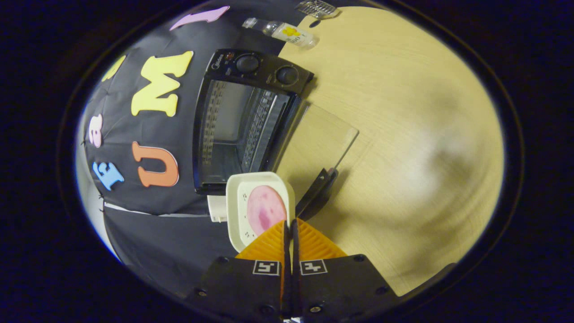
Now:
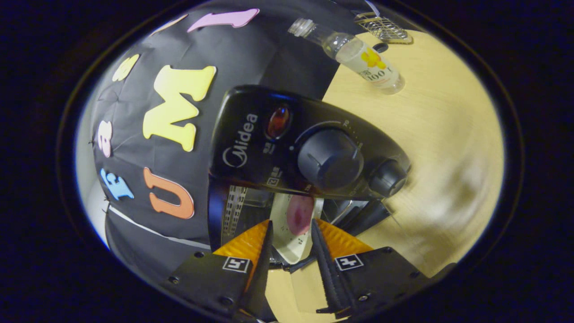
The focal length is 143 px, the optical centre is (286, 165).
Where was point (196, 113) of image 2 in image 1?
[178, 85]
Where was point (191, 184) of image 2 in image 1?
[175, 147]
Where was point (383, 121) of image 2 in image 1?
[303, 65]
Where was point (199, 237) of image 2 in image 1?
[188, 206]
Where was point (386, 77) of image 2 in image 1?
[302, 40]
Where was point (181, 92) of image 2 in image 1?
[165, 72]
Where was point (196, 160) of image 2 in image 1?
[179, 123]
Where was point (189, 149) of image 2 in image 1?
[172, 114]
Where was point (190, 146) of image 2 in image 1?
[173, 111]
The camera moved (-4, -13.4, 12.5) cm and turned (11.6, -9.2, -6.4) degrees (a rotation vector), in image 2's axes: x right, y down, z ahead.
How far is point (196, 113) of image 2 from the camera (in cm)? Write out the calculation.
Match in image 1: (178, 85)
Lens distortion: too large to triangulate
Depth by eye ≈ 38.4 cm
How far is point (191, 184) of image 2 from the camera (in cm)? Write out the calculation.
Match in image 1: (175, 147)
Lens distortion: too large to triangulate
Depth by eye ≈ 50.8 cm
